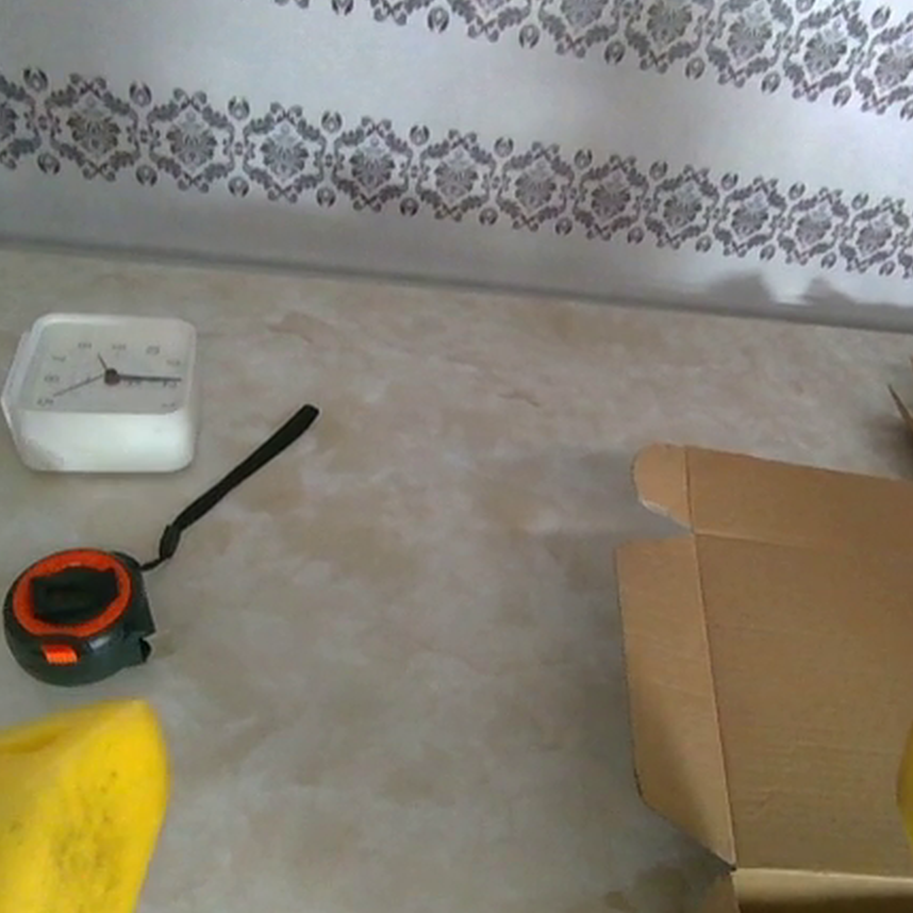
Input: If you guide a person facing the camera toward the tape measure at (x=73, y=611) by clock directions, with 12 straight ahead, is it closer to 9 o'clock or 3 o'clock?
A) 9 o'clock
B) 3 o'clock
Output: B
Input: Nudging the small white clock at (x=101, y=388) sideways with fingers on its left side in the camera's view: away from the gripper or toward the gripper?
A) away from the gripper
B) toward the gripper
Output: B
